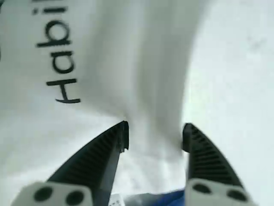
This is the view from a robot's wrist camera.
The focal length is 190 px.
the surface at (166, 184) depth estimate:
8.0 inches
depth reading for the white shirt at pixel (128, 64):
6.3 inches
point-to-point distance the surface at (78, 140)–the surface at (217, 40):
5.9 inches
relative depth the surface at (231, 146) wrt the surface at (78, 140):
2.0 inches
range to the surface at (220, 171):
3.5 inches
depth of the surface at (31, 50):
5.6 inches
